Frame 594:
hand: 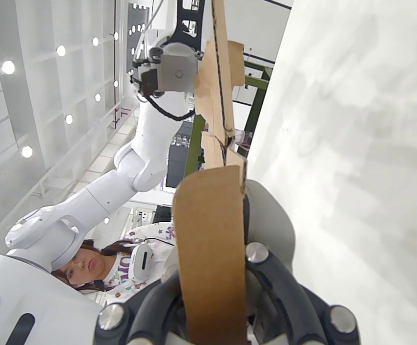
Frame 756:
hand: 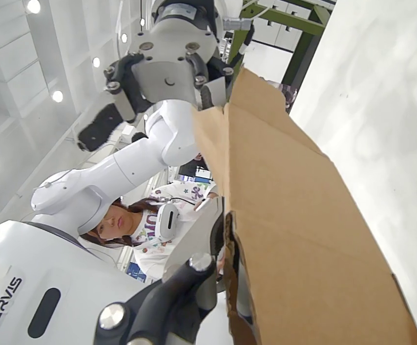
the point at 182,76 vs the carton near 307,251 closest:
The carton near 307,251.
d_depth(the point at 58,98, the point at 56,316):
472cm.
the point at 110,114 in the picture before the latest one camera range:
704cm.
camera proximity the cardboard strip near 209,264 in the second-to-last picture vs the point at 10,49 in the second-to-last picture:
The cardboard strip near 209,264 in the second-to-last picture.
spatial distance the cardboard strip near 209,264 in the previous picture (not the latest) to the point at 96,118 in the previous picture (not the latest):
742cm.
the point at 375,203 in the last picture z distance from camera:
24cm.
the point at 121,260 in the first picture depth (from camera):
99cm.
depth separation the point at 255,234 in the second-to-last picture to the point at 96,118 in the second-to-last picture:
662cm.
